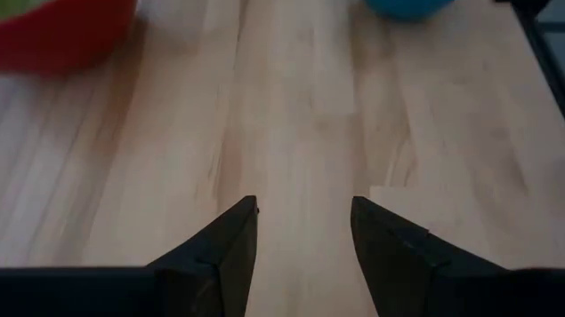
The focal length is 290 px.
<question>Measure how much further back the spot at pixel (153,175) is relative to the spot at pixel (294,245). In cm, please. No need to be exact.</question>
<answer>4 centimetres.</answer>
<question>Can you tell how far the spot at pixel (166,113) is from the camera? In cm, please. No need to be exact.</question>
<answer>31 centimetres.</answer>
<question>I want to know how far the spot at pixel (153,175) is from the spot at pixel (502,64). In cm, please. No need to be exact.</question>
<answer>39 centimetres.</answer>
